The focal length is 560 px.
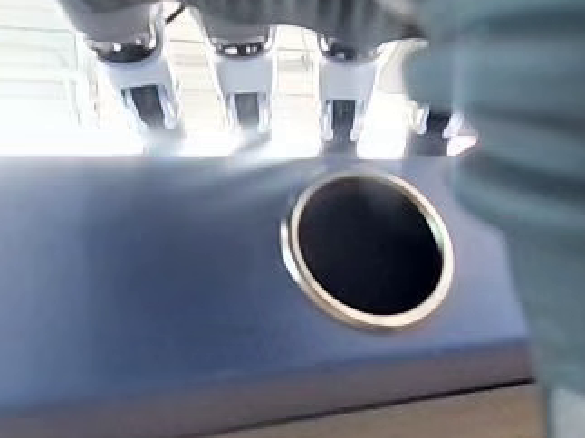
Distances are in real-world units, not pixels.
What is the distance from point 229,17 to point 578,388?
0.076 metres

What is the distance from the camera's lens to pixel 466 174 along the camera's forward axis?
6.4cm

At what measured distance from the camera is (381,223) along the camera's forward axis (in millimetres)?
136

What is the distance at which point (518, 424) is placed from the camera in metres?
0.161

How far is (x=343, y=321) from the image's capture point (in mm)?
115

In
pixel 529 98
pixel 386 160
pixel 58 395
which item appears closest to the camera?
pixel 529 98

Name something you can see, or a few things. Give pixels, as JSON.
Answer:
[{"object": "shiny metal ring", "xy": [368, 247]}]

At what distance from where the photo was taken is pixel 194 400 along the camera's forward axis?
4.14 inches

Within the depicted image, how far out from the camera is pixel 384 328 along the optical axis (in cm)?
11.9

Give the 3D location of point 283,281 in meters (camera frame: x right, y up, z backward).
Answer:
(-0.002, -0.013, -0.116)

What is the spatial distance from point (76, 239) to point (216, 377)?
0.126 feet

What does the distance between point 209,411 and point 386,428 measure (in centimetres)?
5.8

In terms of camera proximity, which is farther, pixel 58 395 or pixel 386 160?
pixel 386 160

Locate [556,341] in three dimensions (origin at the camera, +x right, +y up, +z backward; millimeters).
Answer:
(29, -14, -63)

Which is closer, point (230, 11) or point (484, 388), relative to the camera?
point (230, 11)

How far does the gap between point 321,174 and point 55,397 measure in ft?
0.242

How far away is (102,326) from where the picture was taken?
102 millimetres

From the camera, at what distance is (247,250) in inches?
4.66
